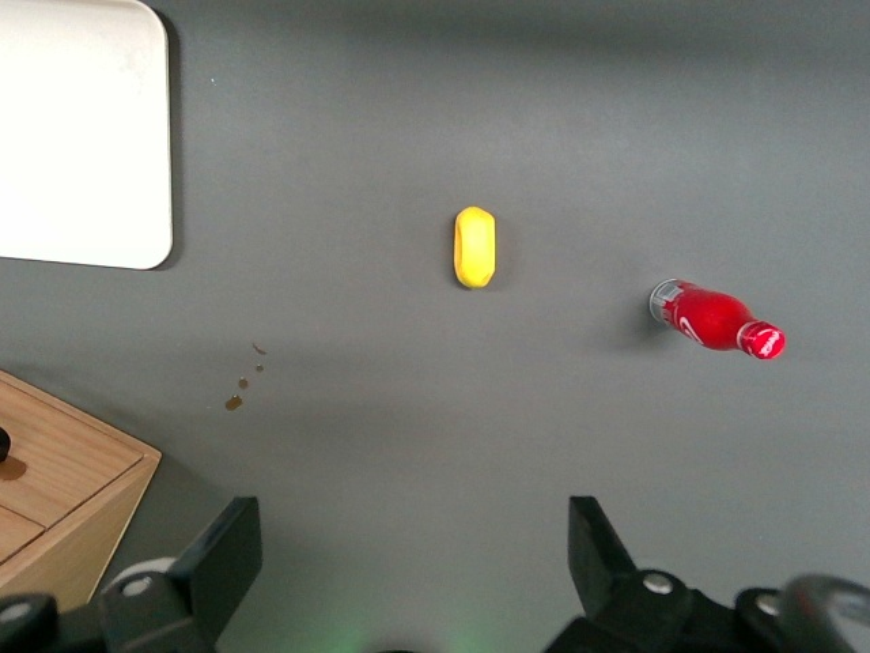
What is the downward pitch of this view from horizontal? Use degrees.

78

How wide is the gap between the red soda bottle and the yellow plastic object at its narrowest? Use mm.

177

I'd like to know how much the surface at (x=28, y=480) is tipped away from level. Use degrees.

83

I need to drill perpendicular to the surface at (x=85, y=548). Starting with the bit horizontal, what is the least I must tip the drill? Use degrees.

5

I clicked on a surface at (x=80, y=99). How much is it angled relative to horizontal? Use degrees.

0

